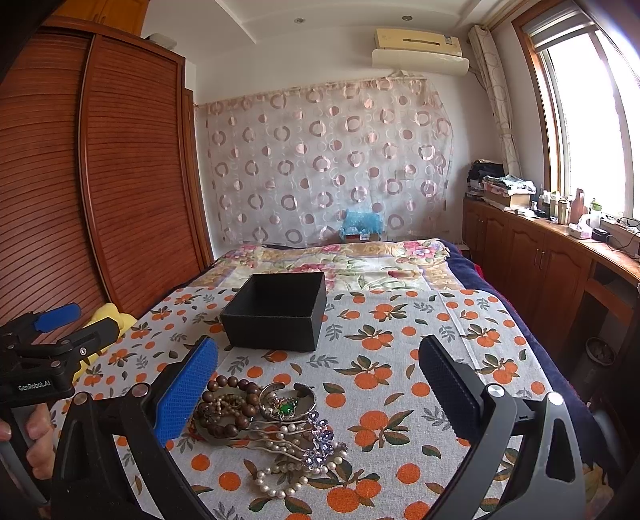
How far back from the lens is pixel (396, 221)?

2.112 meters

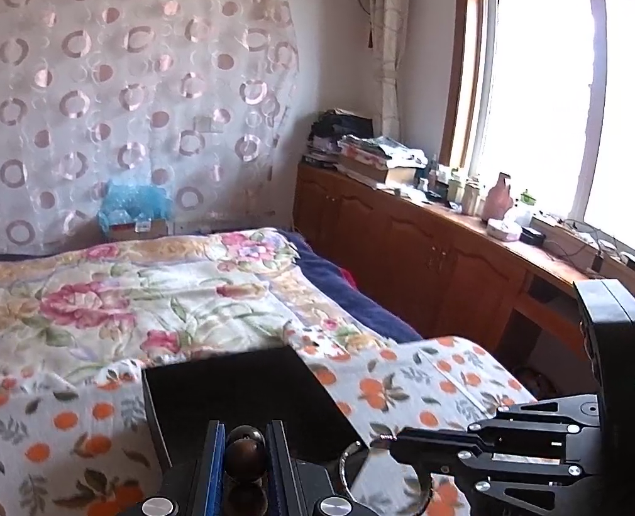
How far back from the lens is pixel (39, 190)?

1.564 meters

